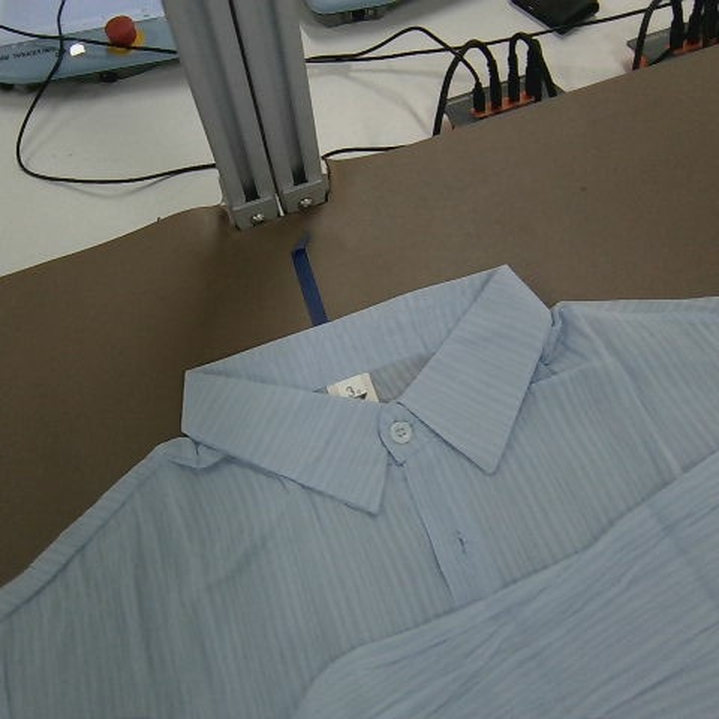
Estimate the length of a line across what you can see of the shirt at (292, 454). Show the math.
Physical span ≈ 17.9 cm
Edge pixels: (236, 355), (393, 633)
Span in pixels = sqrt((393 - 236)^2 + (633 - 355)^2) = 319 px
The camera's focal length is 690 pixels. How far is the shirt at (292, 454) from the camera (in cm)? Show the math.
Distance = focal length * physical span / span in pixels = 690 * 17.9 / 319 = 38.7 cm
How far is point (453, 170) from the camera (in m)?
0.462
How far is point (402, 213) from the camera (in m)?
0.452
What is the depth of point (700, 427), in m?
0.366
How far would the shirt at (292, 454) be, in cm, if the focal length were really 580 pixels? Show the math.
Distance = focal length * physical span / span in pixels = 580 * 17.9 / 319 = 32.5 cm
